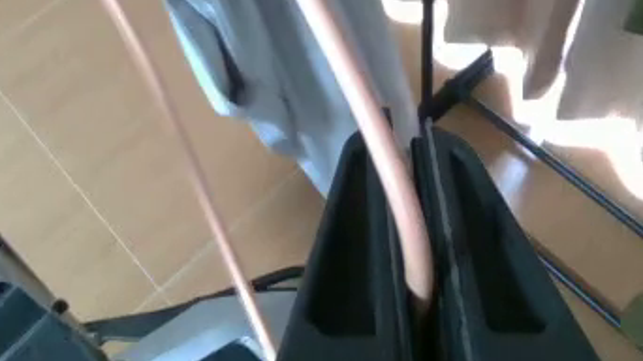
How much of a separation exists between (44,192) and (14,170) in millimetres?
112

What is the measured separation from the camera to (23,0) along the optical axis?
5.439 feet

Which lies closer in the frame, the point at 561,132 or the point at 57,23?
the point at 561,132

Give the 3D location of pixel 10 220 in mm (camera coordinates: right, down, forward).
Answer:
(-664, 86, 1338)

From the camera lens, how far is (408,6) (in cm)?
129.9

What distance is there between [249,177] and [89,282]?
37.8 centimetres

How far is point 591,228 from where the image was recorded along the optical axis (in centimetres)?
104.8

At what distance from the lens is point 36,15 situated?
1.620 metres

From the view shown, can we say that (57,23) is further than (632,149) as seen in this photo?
Yes

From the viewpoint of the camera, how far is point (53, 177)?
1.371 meters

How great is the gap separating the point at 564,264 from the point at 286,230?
50.0 centimetres

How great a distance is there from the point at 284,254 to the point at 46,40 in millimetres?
917

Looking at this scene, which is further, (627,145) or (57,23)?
(57,23)

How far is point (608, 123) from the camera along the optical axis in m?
1.108

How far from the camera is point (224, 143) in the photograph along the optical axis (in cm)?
125.2

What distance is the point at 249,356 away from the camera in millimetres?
817

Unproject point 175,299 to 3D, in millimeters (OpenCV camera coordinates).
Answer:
(-273, 224, 1167)

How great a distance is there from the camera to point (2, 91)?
1526 millimetres

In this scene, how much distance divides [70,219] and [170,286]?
295 mm

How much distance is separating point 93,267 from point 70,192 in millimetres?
199

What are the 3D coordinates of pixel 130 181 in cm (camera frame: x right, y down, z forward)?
(-40.4, 0.1, 131.7)
